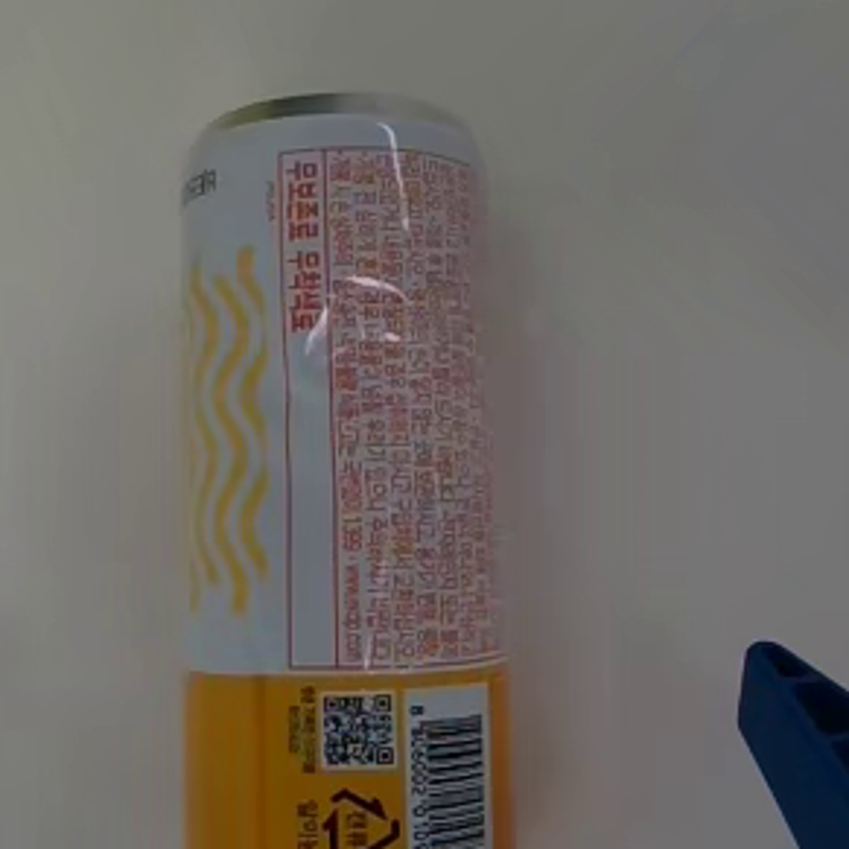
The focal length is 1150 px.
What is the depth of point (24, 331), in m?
0.24
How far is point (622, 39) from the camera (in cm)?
21.2
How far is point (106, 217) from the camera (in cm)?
23.9
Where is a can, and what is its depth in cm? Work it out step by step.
Position in the image: (345, 701)
Opposite edges: (188, 554), (494, 551)
Span in pixels = √((494 − 188)² + (554 − 551)²) = 306 px
Actual span ≈ 4.7 cm
Distance from the camera = focal length × actual span / span in pixels = 1150 × 4.7 / 306 = 17.7 cm
